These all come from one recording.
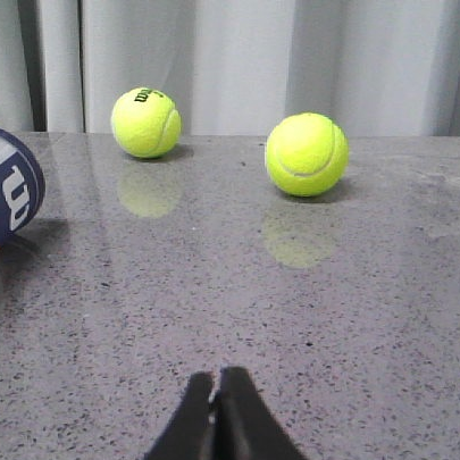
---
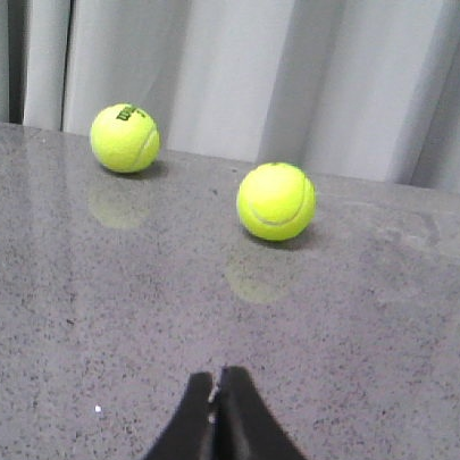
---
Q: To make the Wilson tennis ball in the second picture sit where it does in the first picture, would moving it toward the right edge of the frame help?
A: yes
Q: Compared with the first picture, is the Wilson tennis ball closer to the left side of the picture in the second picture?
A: yes
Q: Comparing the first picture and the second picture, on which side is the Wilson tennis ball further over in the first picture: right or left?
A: right
